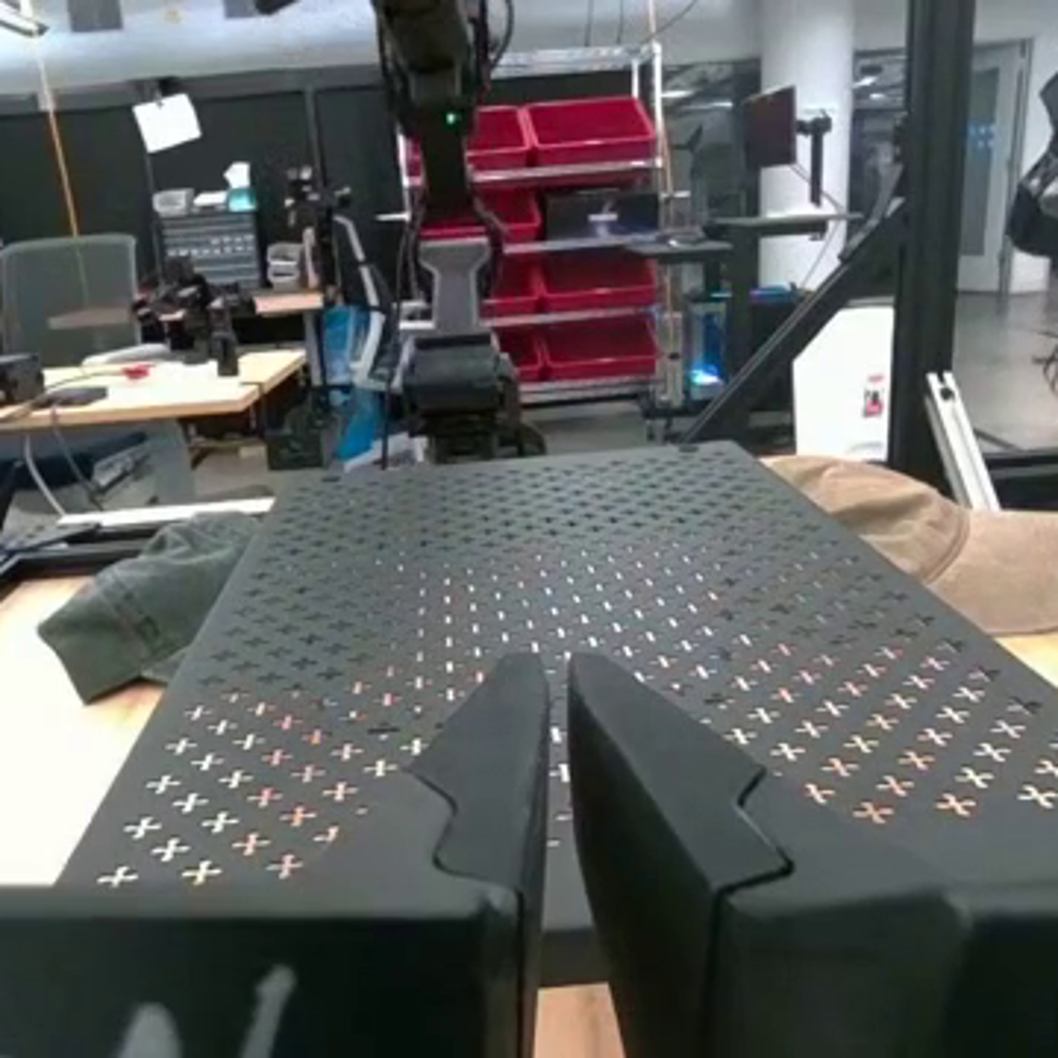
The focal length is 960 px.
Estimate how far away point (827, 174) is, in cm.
366.4
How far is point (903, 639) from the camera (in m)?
0.25
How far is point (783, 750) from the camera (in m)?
0.20
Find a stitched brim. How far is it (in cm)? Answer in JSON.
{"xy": [1018, 583], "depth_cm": 55.2}
